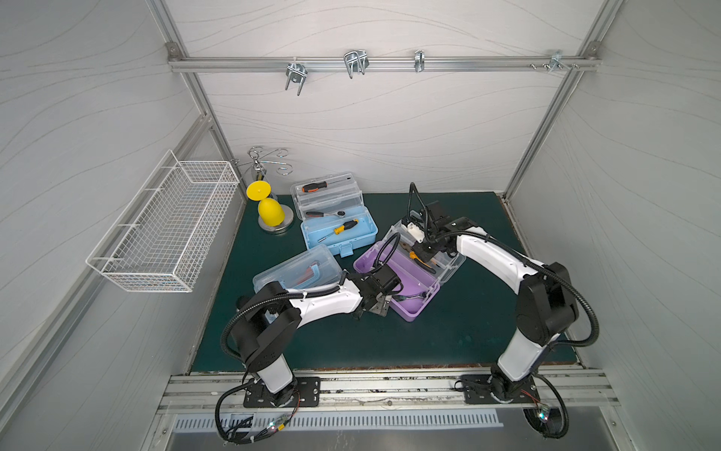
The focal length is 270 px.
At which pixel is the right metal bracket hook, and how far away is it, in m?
(556, 59), 0.785 m
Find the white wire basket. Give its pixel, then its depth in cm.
(164, 237), 69.8 cm
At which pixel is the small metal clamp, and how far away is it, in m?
(419, 62), 0.805 m
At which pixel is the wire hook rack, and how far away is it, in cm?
(259, 162), 92.0 cm
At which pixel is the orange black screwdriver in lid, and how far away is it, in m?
(308, 188), 1.059 m
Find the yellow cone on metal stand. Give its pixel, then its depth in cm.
(273, 216), 96.8 cm
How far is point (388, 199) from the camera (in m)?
1.084
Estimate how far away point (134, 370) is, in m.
0.651
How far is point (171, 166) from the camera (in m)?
0.752
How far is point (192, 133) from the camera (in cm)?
86.6
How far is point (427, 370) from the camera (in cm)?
79.8
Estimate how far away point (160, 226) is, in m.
0.703
